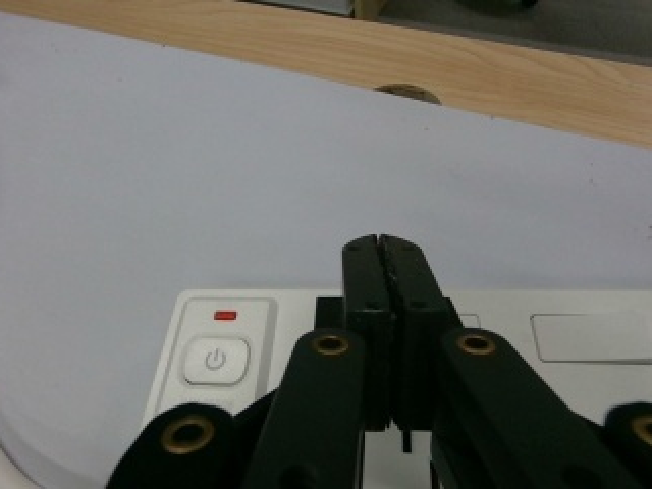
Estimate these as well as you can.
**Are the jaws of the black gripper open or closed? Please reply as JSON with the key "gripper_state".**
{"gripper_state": "closed"}

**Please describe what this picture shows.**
A black two-fingered gripper is positioned over a white device with a power button and a small red indicator, resting on a pale surface with a light wooden edge behind it.

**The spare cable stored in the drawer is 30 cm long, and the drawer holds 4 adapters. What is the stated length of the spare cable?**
30 cm

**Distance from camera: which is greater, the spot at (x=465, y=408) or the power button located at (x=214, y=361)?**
Between the spot at (x=465, y=408) and the power button located at (x=214, y=361), the one lying at greater depth is the power button located at (x=214, y=361).

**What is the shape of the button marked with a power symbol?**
A rounded square

